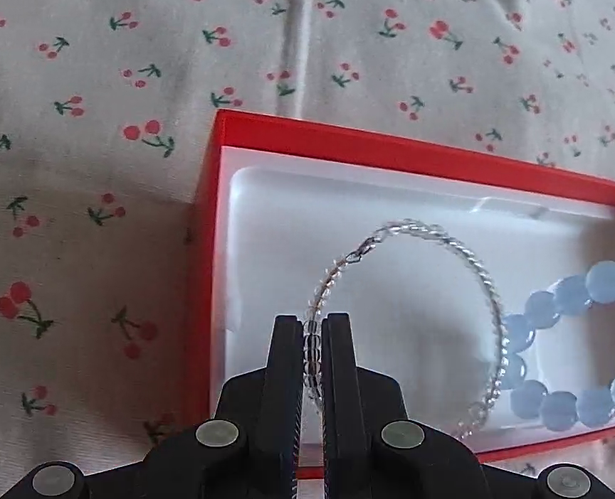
Is it the spot at (x=244, y=208) or the spot at (x=50, y=17) that's farther from the camera?
Answer: the spot at (x=50, y=17)
Of the spot at (x=68, y=185) and the spot at (x=187, y=494), which sits deeper in the scene?
Answer: the spot at (x=68, y=185)
the depth at the spot at (x=287, y=281)?
Answer: 14.6 cm
Please report the distance between the lens and the spot at (x=362, y=133).
Answer: 14.7 cm
Give me the depth of the spot at (x=67, y=92).
Answer: 17.8 cm
